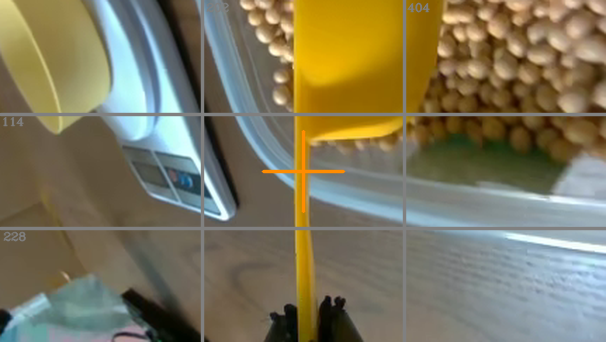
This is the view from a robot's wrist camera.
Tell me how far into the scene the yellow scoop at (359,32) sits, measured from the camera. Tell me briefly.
The yellow scoop at (359,32) sits 4.0 in from the camera.
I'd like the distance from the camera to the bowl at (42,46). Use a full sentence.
Judging by eye, the bowl at (42,46) is 11.4 in from the camera.
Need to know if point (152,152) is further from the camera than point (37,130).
no
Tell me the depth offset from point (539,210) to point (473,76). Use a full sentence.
The distance from the camera to point (473,76) exceeds that to point (539,210) by 1.1 in.
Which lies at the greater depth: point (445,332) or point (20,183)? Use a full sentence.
Of the two, point (445,332) and point (20,183), the farther is point (20,183).
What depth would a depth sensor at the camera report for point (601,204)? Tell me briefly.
The distance from the camera to point (601,204) is 4.0 in.
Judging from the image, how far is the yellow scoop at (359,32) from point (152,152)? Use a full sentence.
Measured in 3D, the distance from the yellow scoop at (359,32) to point (152,152) is 13.0 in.
